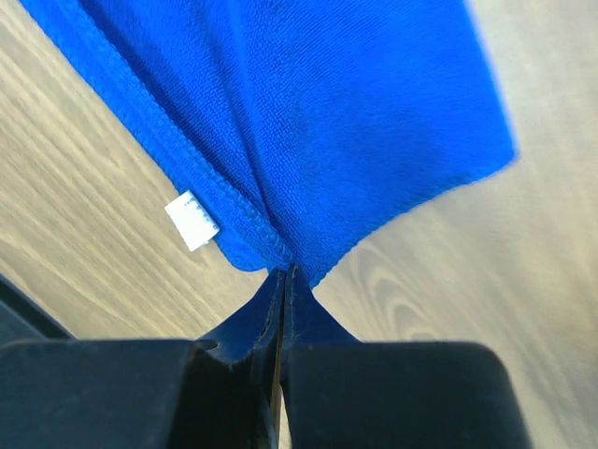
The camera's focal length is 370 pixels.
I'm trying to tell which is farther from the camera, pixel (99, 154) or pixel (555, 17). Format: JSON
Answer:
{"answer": "pixel (99, 154)"}
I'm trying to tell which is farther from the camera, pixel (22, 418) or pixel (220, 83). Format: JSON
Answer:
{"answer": "pixel (220, 83)"}
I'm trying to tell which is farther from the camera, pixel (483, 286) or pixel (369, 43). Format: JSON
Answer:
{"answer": "pixel (483, 286)"}
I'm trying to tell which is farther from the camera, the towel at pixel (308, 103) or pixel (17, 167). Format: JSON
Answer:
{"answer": "pixel (17, 167)"}
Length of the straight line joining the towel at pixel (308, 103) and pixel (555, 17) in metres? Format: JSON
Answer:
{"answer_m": 0.096}
